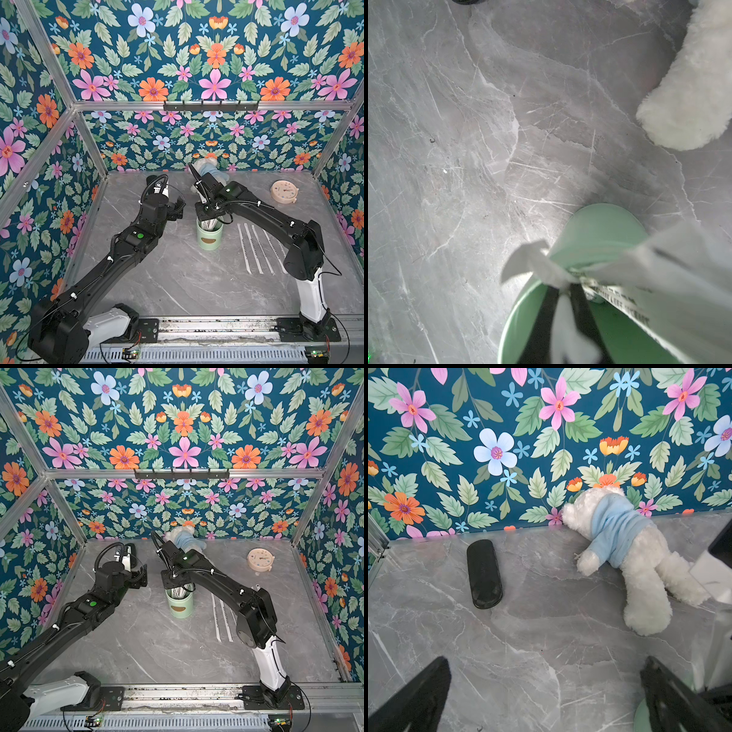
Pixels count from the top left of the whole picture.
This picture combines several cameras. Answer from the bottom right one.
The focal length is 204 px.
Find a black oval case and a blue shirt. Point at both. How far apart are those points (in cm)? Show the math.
Black oval case: pixel (485, 574), depth ≈ 40.6 cm
Blue shirt: pixel (623, 543), depth ≈ 37.0 cm
Gap in the image plane ≈ 26.9 cm
Depth gap = 40.6 - 37.0 = 3.6 cm
Distance = √(gap in the image plane² + depth gap²) = √(26.9² + 3.6²) = 27.1 cm
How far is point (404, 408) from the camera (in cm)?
35.6
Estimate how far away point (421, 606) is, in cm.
40.5
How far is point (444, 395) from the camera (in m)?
0.350
